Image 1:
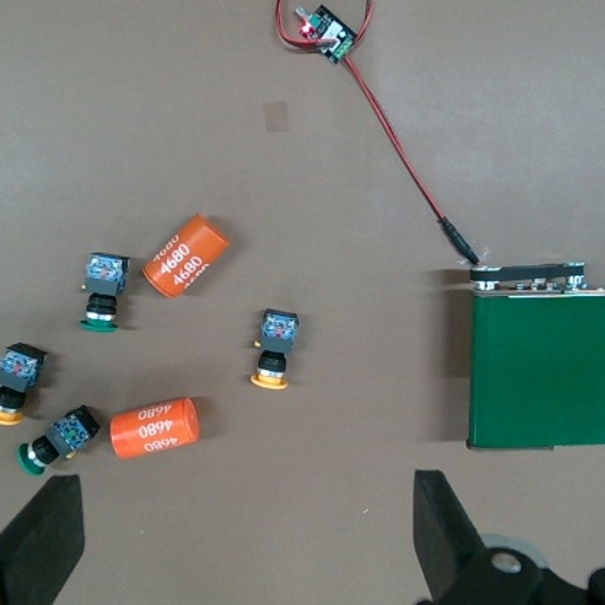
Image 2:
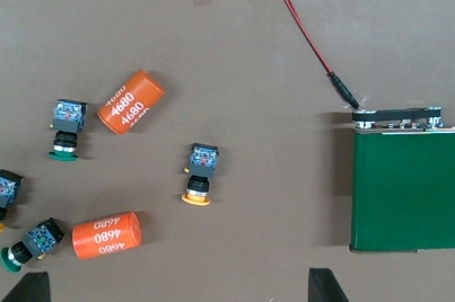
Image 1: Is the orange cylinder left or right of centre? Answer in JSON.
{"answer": "left"}
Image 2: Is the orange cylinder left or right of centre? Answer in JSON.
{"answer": "left"}
